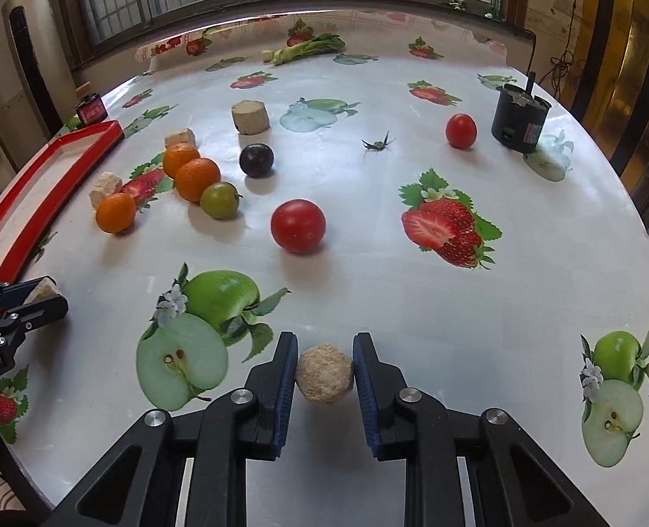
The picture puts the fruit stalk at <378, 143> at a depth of 24.3 cm.
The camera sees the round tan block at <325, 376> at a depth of 10.6 cm.
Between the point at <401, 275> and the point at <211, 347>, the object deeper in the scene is the point at <401, 275>.
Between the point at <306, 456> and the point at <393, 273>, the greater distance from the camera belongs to the point at <393, 273>.
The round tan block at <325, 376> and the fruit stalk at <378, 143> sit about 21.0 cm from each other.
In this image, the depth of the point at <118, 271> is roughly 17.4 cm.
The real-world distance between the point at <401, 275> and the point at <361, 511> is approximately 12.8 cm.
